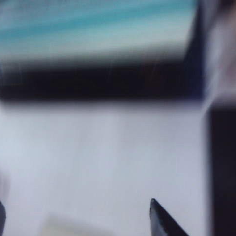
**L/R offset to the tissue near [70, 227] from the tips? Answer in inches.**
0.9 left

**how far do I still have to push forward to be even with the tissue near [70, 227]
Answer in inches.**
3.0

